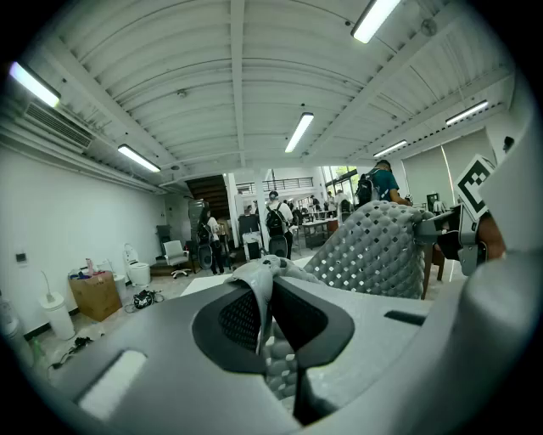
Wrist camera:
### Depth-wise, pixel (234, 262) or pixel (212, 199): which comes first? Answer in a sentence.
Depth-wise, of pixel (234, 262) and pixel (212, 199), the nearer is pixel (234, 262).

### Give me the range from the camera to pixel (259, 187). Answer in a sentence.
Along the camera's viewing axis, pixel (259, 187) is 3.59 meters out.

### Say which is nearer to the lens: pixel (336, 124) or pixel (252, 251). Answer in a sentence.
When pixel (336, 124) and pixel (252, 251) are compared by distance to the camera, the closer is pixel (336, 124).

